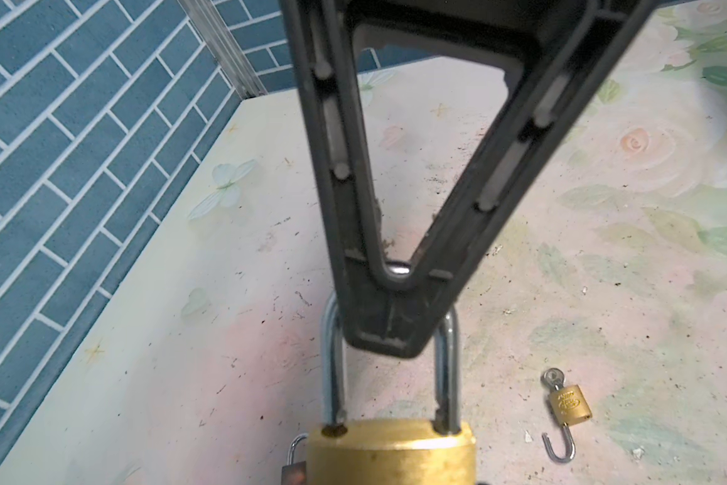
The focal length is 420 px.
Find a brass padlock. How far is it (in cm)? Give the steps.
Location: (388, 469)
Edges: (318, 428), (474, 444)
Apparent size = sqrt((474 - 318)**2 + (444 - 428)**2) = 157 px
True size ~ 3.3 cm
Depth = focal length * true size / apparent size = 420 * 3.3 / 157 = 8.8 cm
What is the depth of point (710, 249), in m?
0.307
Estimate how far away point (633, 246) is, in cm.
32.9
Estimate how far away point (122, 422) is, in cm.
41.7
